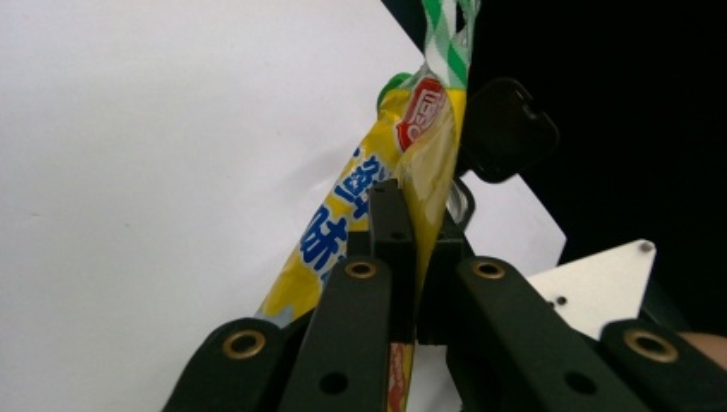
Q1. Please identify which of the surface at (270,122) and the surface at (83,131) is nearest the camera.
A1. The surface at (83,131).

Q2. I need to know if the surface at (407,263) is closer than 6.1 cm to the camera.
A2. No.

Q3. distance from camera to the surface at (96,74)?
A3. 26.3 cm.

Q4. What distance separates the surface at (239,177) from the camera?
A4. 29.4 cm.

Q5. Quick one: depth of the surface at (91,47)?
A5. 27.0 cm.

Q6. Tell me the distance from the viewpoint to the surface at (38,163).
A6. 21.9 cm.

